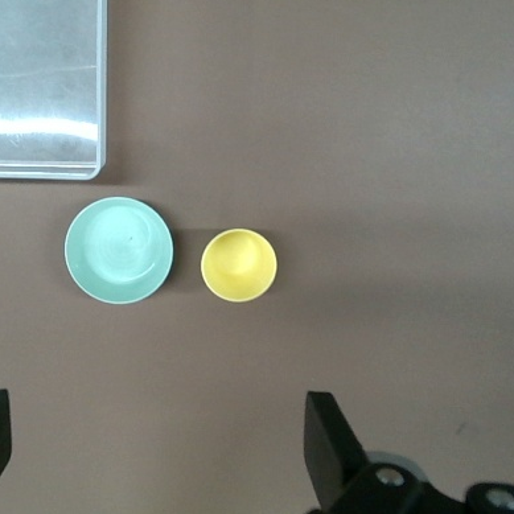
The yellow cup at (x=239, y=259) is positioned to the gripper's right.
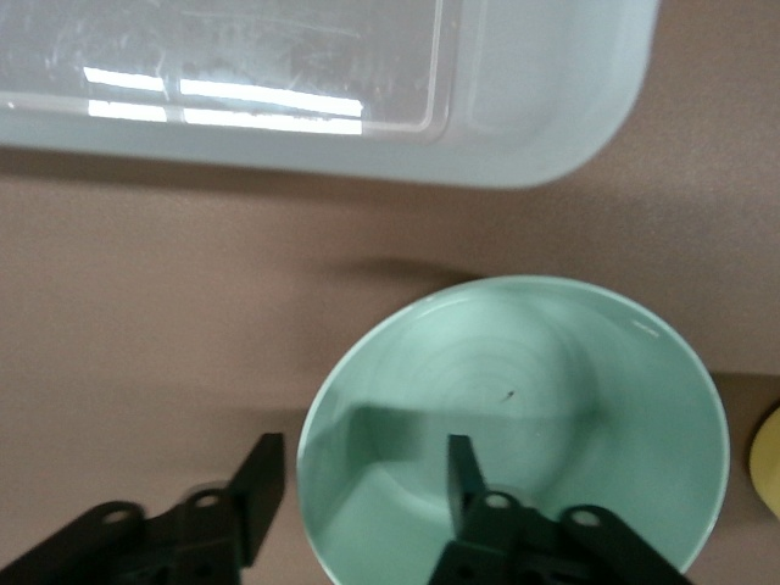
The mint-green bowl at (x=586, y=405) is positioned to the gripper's right.
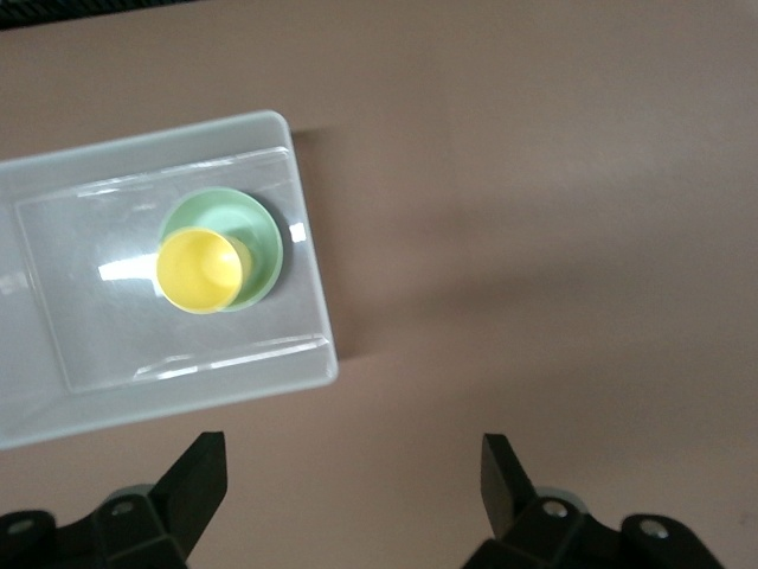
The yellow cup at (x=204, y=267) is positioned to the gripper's left.
